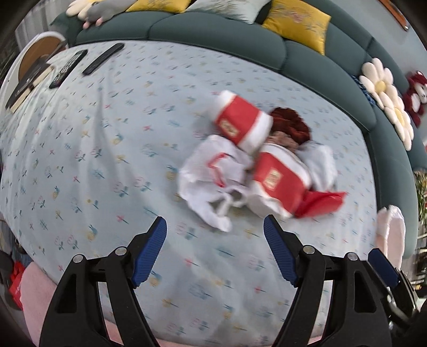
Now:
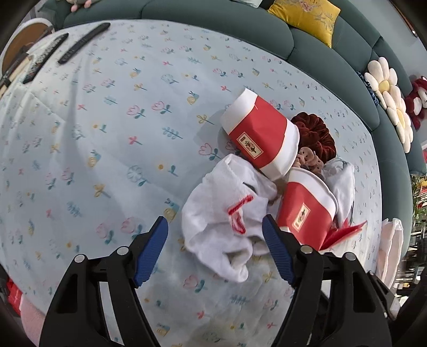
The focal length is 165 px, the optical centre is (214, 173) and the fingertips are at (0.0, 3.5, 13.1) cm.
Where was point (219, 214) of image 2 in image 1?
[205, 172]
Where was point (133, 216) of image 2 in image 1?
[143, 176]
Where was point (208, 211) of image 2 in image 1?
[197, 171]
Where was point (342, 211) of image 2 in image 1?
[319, 182]
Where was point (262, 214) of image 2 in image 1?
[240, 176]
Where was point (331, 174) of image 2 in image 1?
[303, 150]
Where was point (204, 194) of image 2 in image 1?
[195, 160]
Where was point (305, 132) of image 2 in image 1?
[280, 121]
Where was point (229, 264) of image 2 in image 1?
[212, 212]
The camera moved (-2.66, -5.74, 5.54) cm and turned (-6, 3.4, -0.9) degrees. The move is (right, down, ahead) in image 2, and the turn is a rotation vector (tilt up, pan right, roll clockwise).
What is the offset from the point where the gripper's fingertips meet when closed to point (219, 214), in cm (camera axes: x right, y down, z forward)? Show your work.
Same point in image 1: (205, 172)
Lens distortion: small
Corrected for the turn = (205, 172) rotated by (6, -3.4, 0.9) degrees = (195, 154)
Parallax in y = 154 - 214 = -60 px
Pixels from centre = 154 - 173 = -19 px
Depth = (focal length * move down - pixels from centre * move ahead) / parallax = (165 * (-5.74) - (-19) * 5.54) / (-60) = (-947.1 - (-105.26)) / (-60) = -841.84 / (-60) = 14.0 cm
Right of the camera = (x - centre x) * depth / focal length = (219 - 214) * 14.0 / 165 = 0.4 cm
Down from the camera = (y - centre y) * depth / focal length = (214 - 173) * 14.0 / 165 = 3.5 cm
From the fingertips = (right, down, depth) - fingertips = (0.4, 3.5, 14.0) - (0.0, 3.5, 13.1) = (0.4, 0.0, 0.9) cm
If I closed now, would that point be between the fingertips? maybe
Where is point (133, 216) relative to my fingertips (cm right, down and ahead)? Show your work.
Same point in image 1: (143, 176)
Lens distortion: noticeable, but triangulation still works here
Corrected for the turn = (143, 176) rotated by (6, -3.4, 0.9) degrees = (131, 157)
Parallax in y = 157 - 216 = -59 px
Pixels from centre = 157 - 173 = -16 px
Depth = (focal length * move down - pixels from centre * move ahead) / parallax = (165 * (-5.74) - (-16) * 5.54) / (-59) = (-947.1 - (-88.64)) / (-59) = -858.46 / (-59) = 14.6 cm
Right of the camera ~ -8.1 cm
Down from the camera ~ 4.3 cm
From the fingertips = (right, down, depth) - fingertips = (-8.1, 4.3, 14.6) - (0.0, 3.5, 13.1) = (-8.1, 0.8, 1.5) cm
If I closed now, would that point be between the fingertips? no
